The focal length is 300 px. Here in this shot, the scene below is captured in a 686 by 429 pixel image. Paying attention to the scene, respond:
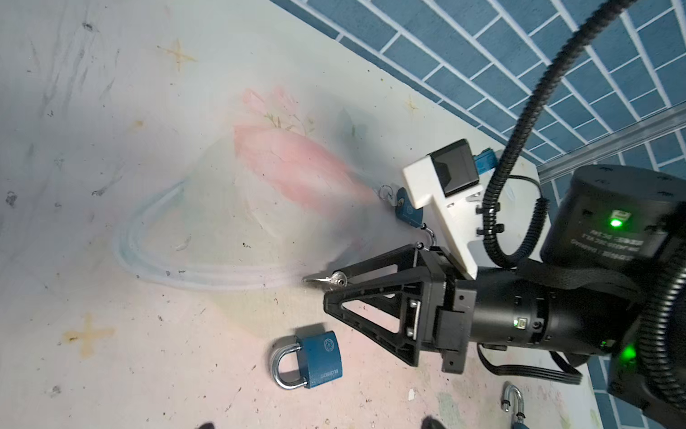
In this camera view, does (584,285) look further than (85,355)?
Yes

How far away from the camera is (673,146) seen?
666 mm

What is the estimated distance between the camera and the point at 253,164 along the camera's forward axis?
0.277 metres

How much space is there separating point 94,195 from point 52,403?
0.117 m

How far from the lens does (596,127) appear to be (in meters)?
0.687

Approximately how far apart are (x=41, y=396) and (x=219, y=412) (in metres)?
0.099

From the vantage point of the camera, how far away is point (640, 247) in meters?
0.164

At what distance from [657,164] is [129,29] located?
89.5 cm

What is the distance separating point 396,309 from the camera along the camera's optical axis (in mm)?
231

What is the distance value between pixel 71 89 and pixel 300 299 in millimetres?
217

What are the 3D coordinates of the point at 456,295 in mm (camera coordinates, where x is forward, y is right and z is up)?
(197, 72, -50)

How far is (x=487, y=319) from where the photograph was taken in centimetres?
20.4

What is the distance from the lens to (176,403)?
175mm

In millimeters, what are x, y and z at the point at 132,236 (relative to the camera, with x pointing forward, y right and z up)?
(195, -143, -14)

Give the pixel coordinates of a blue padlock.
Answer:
[407, 211]

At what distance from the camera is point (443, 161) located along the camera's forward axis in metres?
0.215

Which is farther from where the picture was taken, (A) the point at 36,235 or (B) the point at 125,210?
(B) the point at 125,210

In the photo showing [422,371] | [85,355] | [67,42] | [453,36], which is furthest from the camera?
[453,36]
